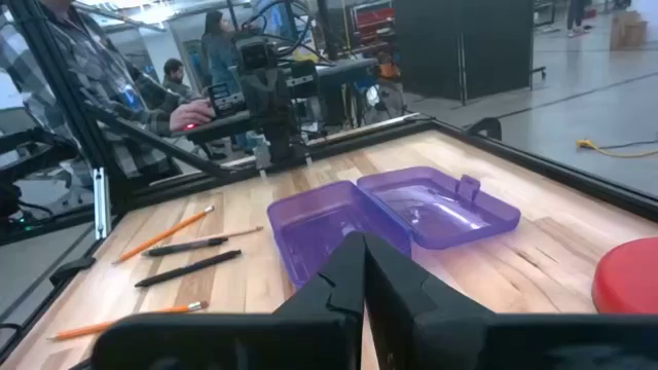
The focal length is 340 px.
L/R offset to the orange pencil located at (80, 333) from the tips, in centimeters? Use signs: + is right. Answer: -30
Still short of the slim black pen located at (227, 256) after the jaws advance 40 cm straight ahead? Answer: No.
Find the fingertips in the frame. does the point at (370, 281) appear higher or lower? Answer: Lower.
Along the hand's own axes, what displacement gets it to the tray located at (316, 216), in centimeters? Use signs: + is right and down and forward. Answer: -3, 17, 38
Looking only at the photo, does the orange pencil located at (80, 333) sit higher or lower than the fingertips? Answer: Lower.
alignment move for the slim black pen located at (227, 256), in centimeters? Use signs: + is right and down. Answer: -15, 20
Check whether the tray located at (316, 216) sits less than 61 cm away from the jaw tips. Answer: Yes.
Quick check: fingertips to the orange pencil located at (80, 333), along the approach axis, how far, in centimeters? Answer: 20
